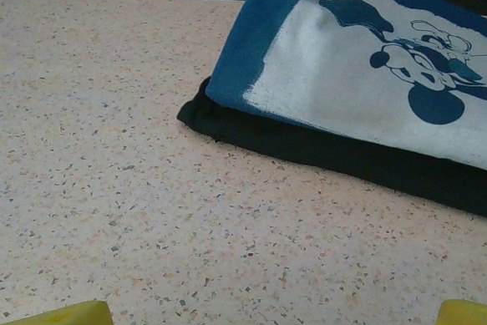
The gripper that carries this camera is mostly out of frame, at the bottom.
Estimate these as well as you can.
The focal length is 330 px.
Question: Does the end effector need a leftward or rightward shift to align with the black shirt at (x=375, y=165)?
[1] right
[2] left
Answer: [1] right

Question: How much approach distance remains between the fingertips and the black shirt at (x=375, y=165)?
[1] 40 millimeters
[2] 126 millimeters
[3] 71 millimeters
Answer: [2] 126 millimeters

